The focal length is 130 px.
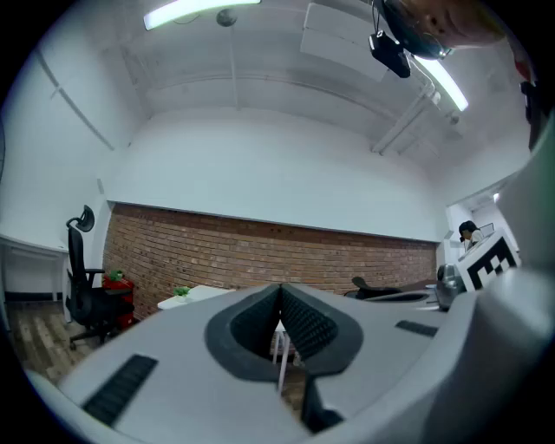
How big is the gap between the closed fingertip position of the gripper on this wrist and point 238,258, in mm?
1152

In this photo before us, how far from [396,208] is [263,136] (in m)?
1.980

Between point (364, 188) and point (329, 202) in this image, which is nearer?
point (329, 202)

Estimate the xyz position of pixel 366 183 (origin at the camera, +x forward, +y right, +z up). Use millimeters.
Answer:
(1438, 1113, 474)

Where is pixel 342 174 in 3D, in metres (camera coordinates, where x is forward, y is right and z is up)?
(1.414, 0.770, 0.548)

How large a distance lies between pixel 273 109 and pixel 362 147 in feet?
4.699

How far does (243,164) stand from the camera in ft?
4.183

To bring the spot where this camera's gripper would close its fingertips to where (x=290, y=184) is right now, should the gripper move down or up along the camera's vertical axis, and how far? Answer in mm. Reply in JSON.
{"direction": "up", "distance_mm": 421}

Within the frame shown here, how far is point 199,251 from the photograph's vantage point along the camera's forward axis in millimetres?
1125

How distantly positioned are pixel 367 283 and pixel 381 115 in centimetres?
234.9

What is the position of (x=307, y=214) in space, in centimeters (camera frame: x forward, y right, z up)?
(121.2, 27.7, 5.9)

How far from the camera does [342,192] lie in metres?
1.341

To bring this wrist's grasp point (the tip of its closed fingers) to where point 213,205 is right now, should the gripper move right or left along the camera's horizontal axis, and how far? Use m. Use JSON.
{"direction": "left", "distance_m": 0.593}

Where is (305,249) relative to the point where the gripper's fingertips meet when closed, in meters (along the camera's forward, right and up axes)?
(1.151, 0.265, -0.228)

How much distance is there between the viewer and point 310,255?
1.251 m

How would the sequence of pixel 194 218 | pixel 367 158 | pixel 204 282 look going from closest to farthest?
pixel 204 282, pixel 194 218, pixel 367 158

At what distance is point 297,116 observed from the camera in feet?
5.318

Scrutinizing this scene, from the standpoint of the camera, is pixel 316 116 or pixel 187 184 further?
pixel 316 116

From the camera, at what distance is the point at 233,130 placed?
1399 mm

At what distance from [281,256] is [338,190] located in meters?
0.930

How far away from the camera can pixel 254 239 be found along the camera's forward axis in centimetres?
122.7

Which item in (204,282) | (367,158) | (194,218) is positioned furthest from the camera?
(367,158)

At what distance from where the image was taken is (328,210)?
1254 mm

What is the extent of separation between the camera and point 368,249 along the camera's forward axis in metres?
1.348

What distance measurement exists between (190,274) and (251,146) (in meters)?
1.491

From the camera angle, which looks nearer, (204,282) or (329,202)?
(204,282)

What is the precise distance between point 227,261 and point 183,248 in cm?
47.5
